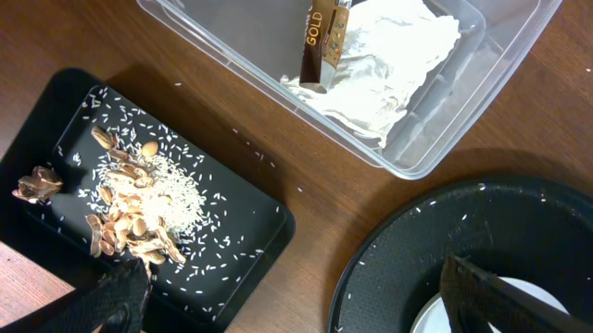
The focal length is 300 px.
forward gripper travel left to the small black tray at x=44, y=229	19.2 centimeters
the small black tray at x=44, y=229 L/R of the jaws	left
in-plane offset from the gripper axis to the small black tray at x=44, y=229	left by 27.8 centimeters, then down by 13.4 centimeters
